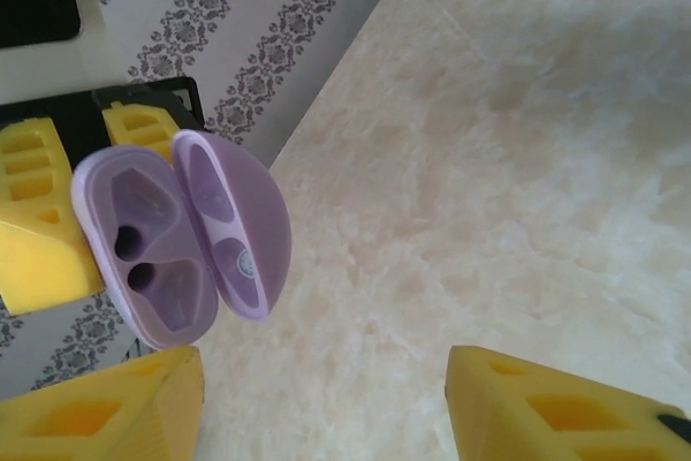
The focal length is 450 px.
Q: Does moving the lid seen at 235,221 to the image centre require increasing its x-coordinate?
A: yes
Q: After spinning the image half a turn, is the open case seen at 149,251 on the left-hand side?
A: no
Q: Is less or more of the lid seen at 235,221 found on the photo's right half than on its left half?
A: less
